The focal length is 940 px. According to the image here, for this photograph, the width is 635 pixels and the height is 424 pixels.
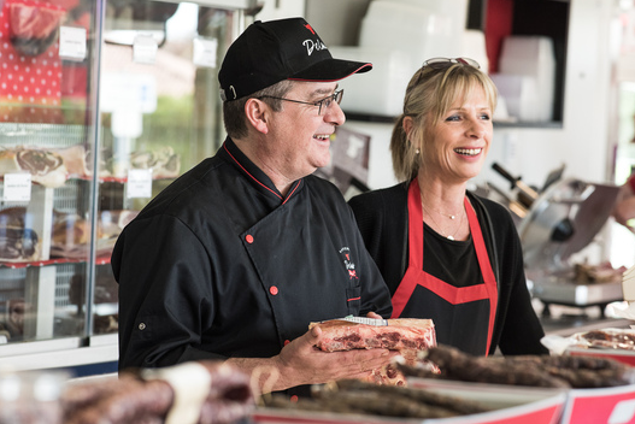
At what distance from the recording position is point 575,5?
6055mm

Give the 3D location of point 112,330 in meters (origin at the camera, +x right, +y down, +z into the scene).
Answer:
(-0.87, 0.51, 4.04)

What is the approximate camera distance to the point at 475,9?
5.13 meters

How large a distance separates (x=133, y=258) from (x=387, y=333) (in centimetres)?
58

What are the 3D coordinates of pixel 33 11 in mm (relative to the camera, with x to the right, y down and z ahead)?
(-1125, -794, 3740)

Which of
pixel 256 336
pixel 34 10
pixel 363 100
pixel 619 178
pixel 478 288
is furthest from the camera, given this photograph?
pixel 619 178

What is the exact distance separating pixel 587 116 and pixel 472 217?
3.97 metres

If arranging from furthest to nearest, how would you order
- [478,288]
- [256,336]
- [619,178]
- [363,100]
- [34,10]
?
1. [619,178]
2. [363,100]
3. [34,10]
4. [478,288]
5. [256,336]

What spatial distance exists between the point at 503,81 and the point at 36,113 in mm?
2895

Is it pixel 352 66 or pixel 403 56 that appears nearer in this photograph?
pixel 352 66

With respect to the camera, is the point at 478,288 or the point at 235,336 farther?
the point at 478,288

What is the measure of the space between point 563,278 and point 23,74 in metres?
2.92

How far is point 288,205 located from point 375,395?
1039 millimetres

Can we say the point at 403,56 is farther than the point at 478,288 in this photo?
Yes

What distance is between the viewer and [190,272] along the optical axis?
2.02 metres

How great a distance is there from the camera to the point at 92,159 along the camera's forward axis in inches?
155

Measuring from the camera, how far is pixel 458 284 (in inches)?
105

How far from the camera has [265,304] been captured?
214 centimetres

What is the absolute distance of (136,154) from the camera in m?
4.20

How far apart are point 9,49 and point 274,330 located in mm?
2174

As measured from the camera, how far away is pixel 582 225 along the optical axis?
16.3ft

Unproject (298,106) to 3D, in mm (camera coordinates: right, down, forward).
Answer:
(-47, -257, 2283)

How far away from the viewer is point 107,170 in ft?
13.4
